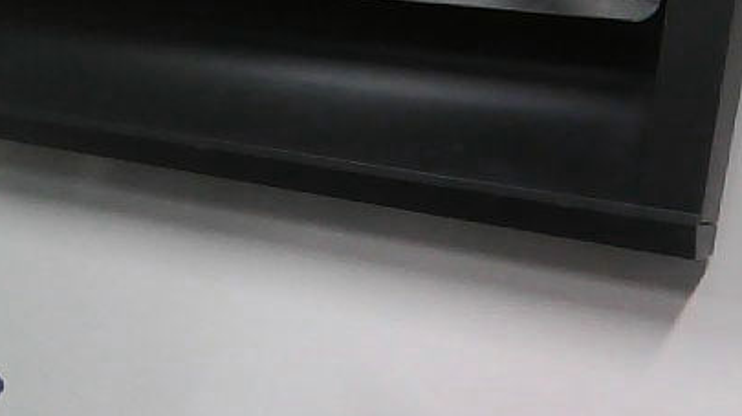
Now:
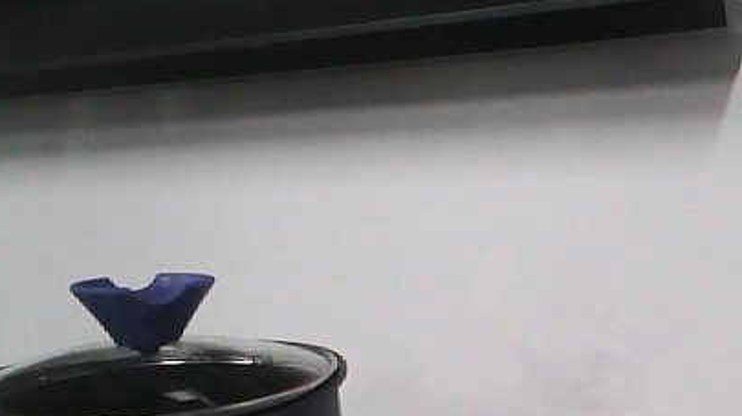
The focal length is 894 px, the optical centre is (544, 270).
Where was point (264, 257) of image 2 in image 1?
[162, 348]
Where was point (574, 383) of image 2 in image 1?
out of view
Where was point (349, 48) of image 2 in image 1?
[299, 175]
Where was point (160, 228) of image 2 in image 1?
[55, 289]
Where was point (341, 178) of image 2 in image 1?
[264, 288]
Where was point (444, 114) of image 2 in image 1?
[387, 251]
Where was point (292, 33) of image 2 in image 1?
[242, 144]
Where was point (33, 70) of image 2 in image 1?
out of view
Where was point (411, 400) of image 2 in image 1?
out of view
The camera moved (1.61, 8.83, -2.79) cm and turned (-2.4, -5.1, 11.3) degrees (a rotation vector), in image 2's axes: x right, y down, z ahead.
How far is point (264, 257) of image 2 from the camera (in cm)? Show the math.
Same point in image 1: (162, 348)
Lens distortion: small
Corrected for the turn = (162, 348) rotated by (2.4, 5.1, -11.3) degrees = (272, 372)
Disparity in y = 372 - 257 = 115 px
Pixels from centre = 372 - 270 = 102 px
Depth = (focal length * move down - pixels from centre * move ahead) / disparity = (894 * 8.83 - 102 * (-2.79)) / 115 = (7894.02 - (-284.58)) / 115 = 8178.6 / 115 = 71.1 cm
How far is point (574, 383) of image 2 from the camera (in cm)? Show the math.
Same point in image 1: out of view, so can't triangulate
Depth by eye ≈ 62.7 cm
